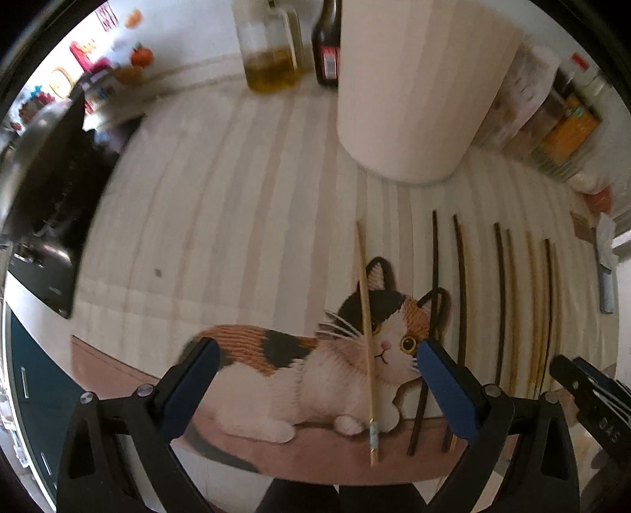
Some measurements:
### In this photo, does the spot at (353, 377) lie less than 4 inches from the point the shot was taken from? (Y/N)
N

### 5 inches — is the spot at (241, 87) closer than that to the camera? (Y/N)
N

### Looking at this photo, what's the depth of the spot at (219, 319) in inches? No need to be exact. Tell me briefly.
Estimated at 9 inches.

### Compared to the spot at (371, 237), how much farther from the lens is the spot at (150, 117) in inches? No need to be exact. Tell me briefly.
3 inches, approximately.

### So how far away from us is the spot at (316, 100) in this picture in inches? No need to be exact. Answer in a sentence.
I'd say 11 inches.

